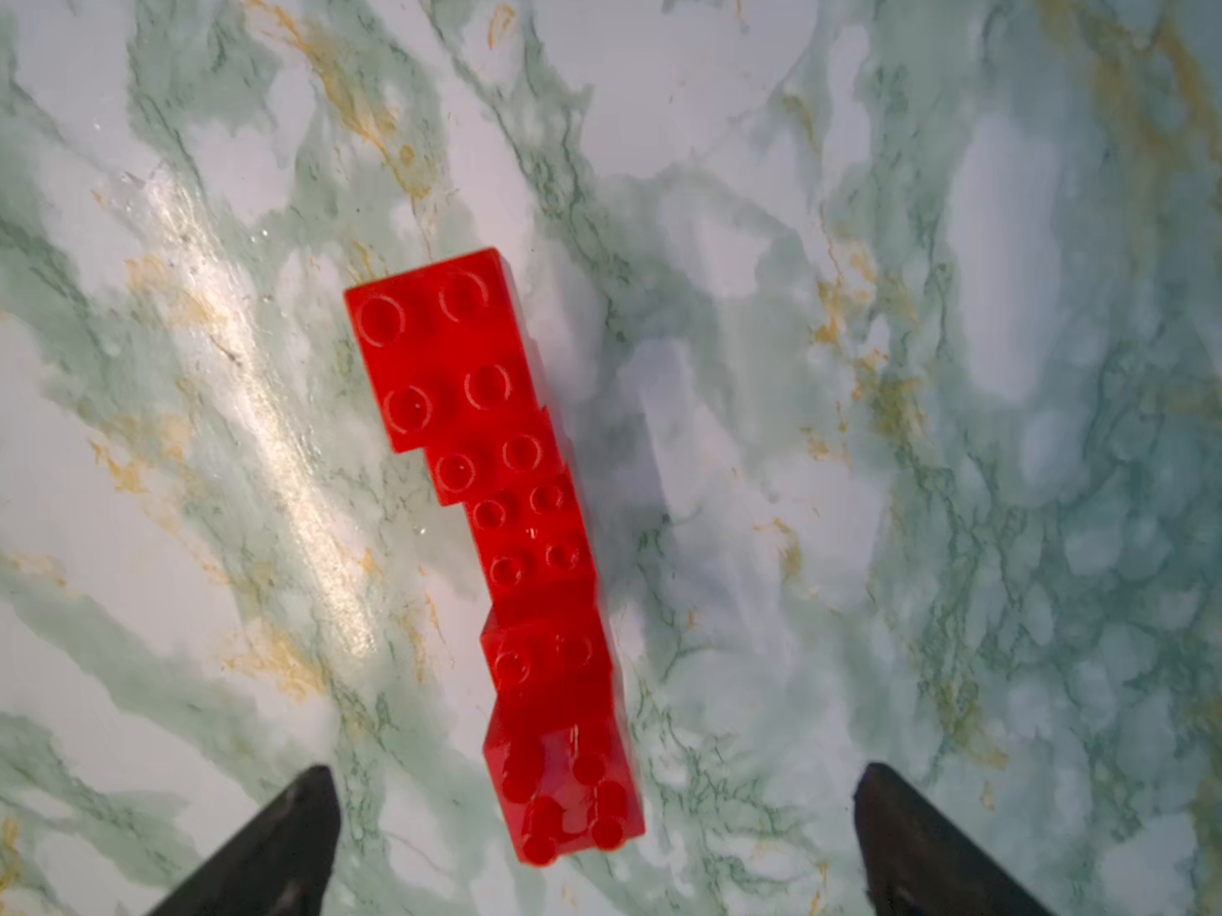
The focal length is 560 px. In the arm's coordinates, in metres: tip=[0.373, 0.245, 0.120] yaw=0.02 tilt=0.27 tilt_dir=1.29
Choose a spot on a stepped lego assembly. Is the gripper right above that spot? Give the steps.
Stepped lego assembly: at (436, 320)
Going straight down, the gripper lands at: (570, 659)
Error right in the image ≈ -0.028 m
Error up in the image ≈ 0.075 m
Image right, in the arm's axes = (cos(yaw), sin(yaw)) = (cos(0.02), sin(0.02)) = (1.000, 0.020)
Image up, in the arm's axes = (-sin(yaw), cos(yaw)) = (-0.020, 1.000)
Move = error right * image right + error up * image up = -0.028 * (1.000, 0.020) + 0.075 * (-0.020, 1.000) = (-0.030, 0.074) m
Target = tip + move = (0.373, 0.245) + (-0.030, 0.074) = (0.343, 0.319) m
Distance to move = sqrt((-0.030)^2 + 0.074^2) = 0.080 m
Lined up (within 0.02 m)? 0.080 >= 0.02, so no
